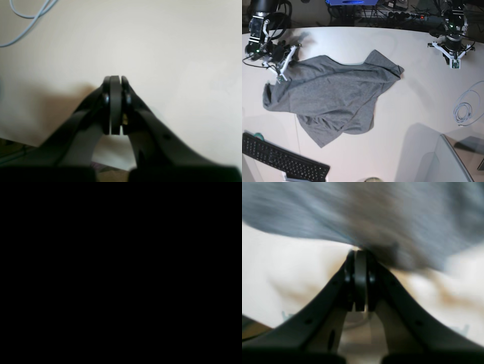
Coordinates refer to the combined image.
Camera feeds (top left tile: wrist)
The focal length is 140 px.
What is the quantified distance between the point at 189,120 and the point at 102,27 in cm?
16.8

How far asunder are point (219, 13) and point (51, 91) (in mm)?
249

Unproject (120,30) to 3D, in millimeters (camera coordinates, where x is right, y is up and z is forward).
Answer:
(-1, 83, 190)

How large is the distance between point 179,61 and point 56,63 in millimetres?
188

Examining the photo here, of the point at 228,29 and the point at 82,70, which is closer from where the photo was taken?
the point at 228,29

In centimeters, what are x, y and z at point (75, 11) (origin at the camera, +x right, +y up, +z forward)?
(-7.4, 12.9, 22.0)

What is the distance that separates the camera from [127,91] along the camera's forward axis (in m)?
0.097

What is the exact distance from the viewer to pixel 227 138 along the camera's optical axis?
13.6cm

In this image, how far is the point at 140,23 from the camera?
181 millimetres

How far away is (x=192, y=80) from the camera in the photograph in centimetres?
15.3

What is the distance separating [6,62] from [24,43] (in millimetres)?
52

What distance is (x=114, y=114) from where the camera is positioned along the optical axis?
0.095 meters

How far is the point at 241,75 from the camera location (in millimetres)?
137

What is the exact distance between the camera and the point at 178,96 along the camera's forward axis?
0.156 m

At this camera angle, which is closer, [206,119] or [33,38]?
[206,119]

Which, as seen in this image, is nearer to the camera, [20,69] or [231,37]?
[231,37]

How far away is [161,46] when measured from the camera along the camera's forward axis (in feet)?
0.554
